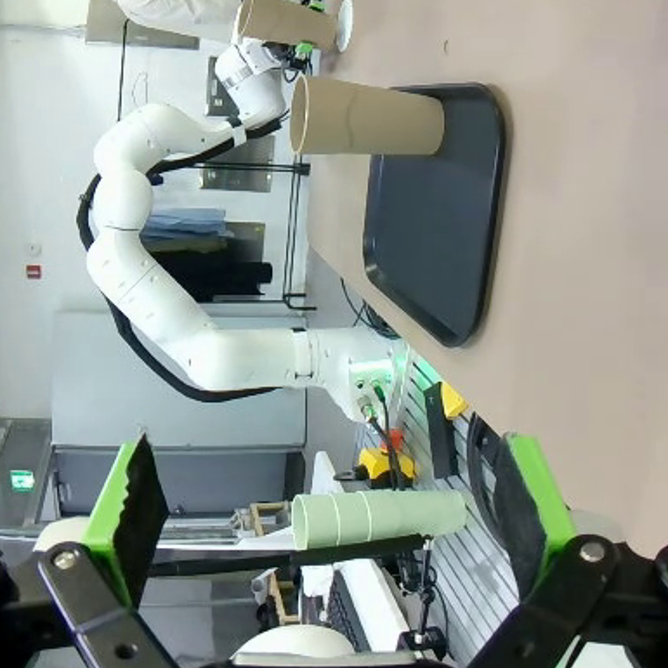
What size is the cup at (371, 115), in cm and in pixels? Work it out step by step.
Physical size ~ 16.8 cm
Opposite edges: (290, 114), (443, 116)
Size in pixels = sqrt((443 - 290)**2 + (116 - 114)**2) = 153 px
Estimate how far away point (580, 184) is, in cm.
44.7
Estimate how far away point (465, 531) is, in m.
0.877
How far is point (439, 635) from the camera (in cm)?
88.7
